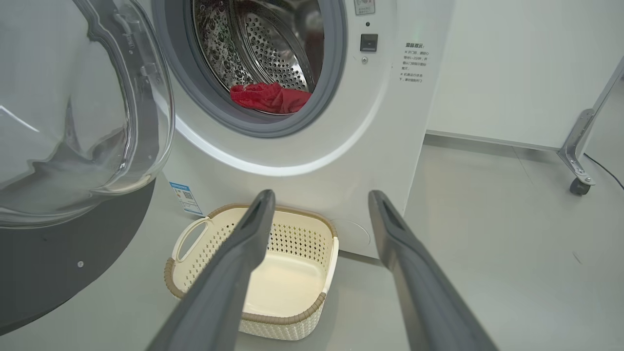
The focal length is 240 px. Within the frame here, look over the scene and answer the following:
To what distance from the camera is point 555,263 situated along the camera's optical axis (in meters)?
0.529

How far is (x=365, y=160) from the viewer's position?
1.253ft

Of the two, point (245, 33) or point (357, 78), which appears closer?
point (357, 78)

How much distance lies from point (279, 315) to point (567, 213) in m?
0.832

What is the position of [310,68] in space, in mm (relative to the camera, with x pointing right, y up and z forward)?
(2, 293, 653)

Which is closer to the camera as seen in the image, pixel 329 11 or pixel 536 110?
pixel 329 11

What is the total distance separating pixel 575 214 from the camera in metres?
0.644

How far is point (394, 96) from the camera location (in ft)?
1.020

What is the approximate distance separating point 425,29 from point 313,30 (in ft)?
1.360

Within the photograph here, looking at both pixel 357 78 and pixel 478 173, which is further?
pixel 478 173

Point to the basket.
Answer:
(292, 317)

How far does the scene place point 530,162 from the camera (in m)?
0.834

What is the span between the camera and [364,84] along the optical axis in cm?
33.0

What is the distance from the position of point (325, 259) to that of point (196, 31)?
510 mm

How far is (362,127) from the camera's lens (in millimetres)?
357

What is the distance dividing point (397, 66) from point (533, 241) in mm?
621

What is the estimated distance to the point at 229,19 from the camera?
0.624 meters

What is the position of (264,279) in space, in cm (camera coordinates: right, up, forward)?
(-9.9, -22.5, 51.8)
